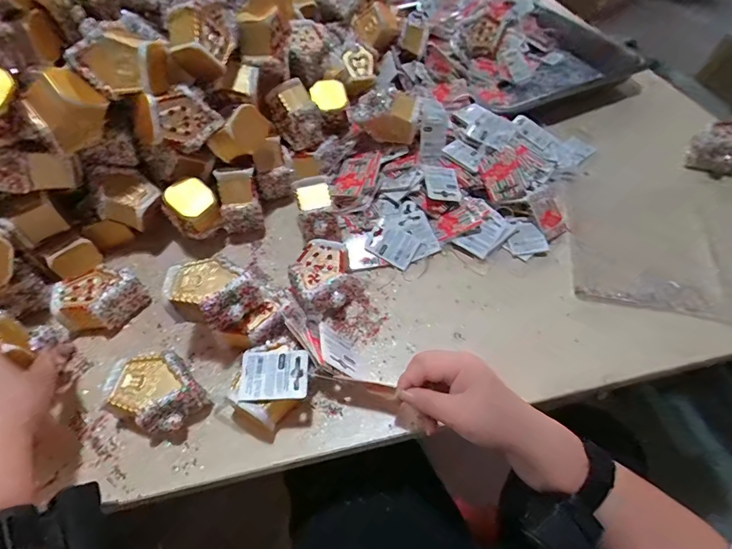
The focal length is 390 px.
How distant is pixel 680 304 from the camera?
434 millimetres

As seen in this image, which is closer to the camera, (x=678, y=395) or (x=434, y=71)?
(x=678, y=395)

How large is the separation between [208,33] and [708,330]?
0.619 m

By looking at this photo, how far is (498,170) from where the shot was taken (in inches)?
19.96

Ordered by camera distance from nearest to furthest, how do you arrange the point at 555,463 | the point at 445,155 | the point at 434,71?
the point at 555,463 → the point at 445,155 → the point at 434,71

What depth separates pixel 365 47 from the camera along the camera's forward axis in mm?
607

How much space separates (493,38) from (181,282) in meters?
0.651

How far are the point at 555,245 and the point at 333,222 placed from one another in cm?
27.1

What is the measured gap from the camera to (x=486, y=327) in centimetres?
43.0

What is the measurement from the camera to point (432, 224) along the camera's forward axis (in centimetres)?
51.0

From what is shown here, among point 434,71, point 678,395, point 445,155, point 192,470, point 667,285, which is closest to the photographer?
point 192,470

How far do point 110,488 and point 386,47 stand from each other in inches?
26.59

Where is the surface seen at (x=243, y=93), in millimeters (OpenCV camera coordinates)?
(-146, -216, 470)

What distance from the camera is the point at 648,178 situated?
1.825 ft

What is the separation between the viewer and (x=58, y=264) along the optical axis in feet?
1.472

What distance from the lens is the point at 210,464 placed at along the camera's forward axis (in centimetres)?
35.7

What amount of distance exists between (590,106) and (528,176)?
12.78 inches

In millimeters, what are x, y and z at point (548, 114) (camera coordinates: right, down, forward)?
(352, -310, 762)

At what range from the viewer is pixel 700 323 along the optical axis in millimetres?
423

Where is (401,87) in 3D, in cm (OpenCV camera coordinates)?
(5.5, -29.1, 61.4)

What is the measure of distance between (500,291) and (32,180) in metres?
0.522

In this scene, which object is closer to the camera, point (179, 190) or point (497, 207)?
point (179, 190)

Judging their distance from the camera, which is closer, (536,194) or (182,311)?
(182,311)
